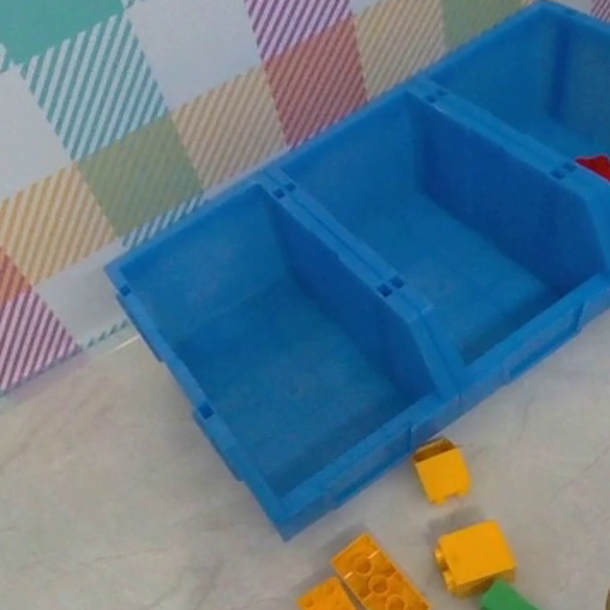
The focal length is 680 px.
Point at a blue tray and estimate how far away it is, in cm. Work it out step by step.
Pixel: (333, 309)
Edges: (376, 100), (543, 355)
Span in pixels = √((543 - 376)² + (355 - 100)²) = 305 px
Real span ≈ 24.7 cm
Distance from the camera = focal length · real span / span in pixels = 680 · 24.7 / 305 = 55.1 cm
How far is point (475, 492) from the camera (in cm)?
46.7
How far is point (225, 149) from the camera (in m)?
0.595
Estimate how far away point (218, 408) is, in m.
0.557
